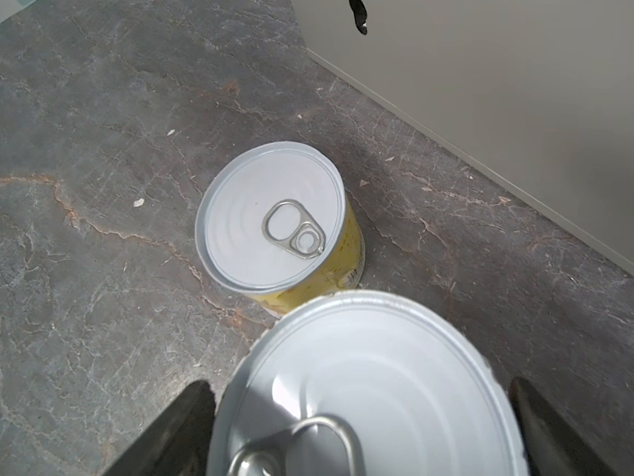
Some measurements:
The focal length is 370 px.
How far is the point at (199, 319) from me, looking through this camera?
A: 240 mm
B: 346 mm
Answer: A: 240 mm
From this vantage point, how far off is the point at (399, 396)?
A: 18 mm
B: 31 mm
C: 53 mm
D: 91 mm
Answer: D: 91 mm
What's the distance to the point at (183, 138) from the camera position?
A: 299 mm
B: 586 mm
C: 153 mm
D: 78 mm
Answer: A: 299 mm
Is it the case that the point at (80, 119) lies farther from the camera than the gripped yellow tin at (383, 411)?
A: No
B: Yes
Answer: B: Yes
